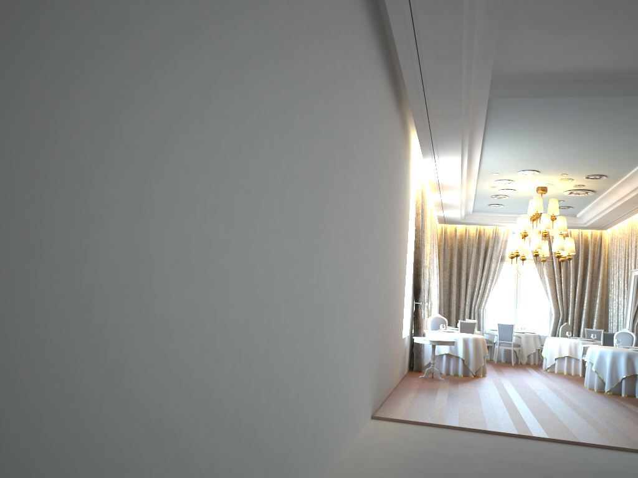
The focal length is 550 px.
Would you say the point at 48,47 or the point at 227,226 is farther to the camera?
the point at 227,226

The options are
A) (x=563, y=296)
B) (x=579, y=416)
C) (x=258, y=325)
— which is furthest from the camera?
(x=563, y=296)

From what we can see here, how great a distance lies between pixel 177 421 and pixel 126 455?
1.04 ft

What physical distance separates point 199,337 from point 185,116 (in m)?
0.84

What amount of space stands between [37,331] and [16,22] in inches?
28.0

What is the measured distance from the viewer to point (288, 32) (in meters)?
3.05

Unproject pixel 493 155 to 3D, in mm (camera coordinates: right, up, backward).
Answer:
(3300, 1588, -10472)

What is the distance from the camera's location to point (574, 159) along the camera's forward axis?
10.4 meters

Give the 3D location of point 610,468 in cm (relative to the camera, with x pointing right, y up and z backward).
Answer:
(281, -221, -533)

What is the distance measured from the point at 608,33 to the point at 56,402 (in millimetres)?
6743

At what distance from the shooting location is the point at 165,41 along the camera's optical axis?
5.98 ft

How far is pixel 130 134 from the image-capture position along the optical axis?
5.44ft

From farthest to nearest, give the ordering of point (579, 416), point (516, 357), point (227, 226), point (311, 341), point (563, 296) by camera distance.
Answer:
point (563, 296) > point (516, 357) > point (579, 416) > point (311, 341) > point (227, 226)

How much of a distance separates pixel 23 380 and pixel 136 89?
0.88 meters

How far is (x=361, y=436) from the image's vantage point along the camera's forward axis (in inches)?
230

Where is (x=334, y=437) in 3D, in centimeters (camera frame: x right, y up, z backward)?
(14, -170, -473)

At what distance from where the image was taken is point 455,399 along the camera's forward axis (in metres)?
8.42

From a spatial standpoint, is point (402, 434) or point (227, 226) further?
point (402, 434)

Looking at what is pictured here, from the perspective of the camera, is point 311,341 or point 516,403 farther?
point 516,403

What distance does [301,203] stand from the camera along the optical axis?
343cm

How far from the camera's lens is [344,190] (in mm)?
4641

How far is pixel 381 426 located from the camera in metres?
6.39

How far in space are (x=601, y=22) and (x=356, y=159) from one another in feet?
10.7
